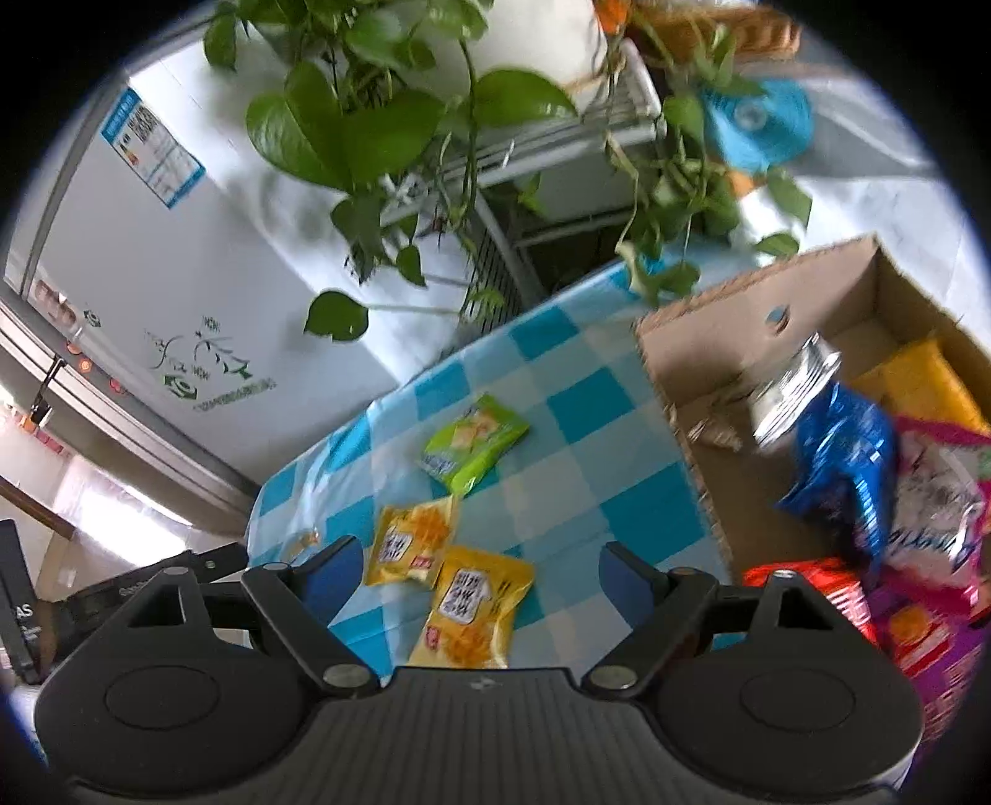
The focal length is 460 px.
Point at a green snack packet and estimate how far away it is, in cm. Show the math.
Location: (473, 443)
Edge pixels: (436, 480), (507, 406)
Size in pixels = √((507 - 436)² + (480 - 406)²) = 103 px
True size ≈ 8.2 cm
Distance = focal length × true size / size in pixels = 460 × 8.2 / 103 = 36.6 cm
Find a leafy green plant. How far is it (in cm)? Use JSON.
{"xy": [346, 124], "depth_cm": 20.6}
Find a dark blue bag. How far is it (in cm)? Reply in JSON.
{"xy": [848, 458], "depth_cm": 15.4}
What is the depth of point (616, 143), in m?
0.245
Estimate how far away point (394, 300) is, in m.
0.461
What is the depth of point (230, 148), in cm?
27.9
